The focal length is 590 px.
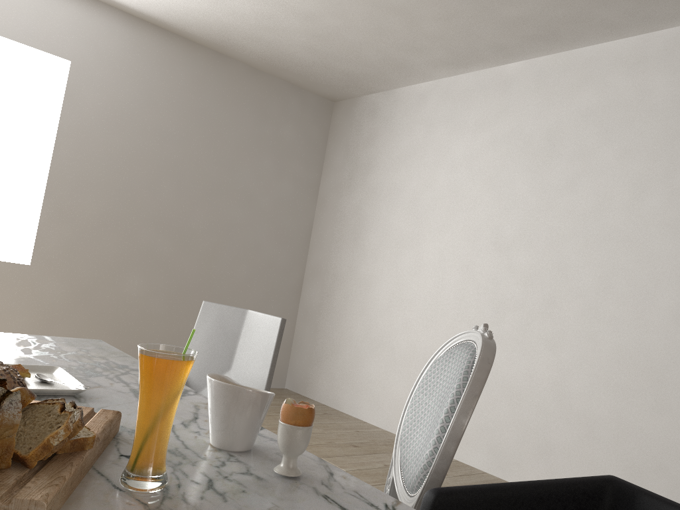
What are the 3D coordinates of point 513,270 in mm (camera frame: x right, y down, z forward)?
(975, 88, 3307)

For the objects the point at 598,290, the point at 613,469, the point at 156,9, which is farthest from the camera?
the point at 156,9

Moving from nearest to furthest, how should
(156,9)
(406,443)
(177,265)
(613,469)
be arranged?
(406,443) < (613,469) < (156,9) < (177,265)

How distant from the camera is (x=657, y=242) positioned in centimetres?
274

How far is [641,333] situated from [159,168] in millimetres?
3046

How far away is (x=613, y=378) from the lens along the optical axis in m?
2.79

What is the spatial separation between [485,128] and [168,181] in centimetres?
212

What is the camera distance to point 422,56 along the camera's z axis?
369 centimetres

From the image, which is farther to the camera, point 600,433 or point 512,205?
point 512,205

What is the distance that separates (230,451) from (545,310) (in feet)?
8.39

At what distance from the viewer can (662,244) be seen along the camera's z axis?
8.95 ft

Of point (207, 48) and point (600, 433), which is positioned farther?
point (207, 48)

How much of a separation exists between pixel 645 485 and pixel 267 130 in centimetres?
332

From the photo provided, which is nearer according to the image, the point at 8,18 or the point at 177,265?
the point at 8,18

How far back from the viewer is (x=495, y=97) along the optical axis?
361 cm

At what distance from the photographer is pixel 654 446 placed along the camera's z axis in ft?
8.56

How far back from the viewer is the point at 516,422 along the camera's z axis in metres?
3.14

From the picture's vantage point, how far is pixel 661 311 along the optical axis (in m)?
2.68

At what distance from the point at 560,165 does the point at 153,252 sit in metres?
2.62

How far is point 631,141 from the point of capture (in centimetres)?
292

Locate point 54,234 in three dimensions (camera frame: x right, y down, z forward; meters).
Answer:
(-1.74, -0.12, 3.58)

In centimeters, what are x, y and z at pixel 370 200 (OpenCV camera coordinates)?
(22, -40, 433)

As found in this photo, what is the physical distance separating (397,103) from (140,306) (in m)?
2.30
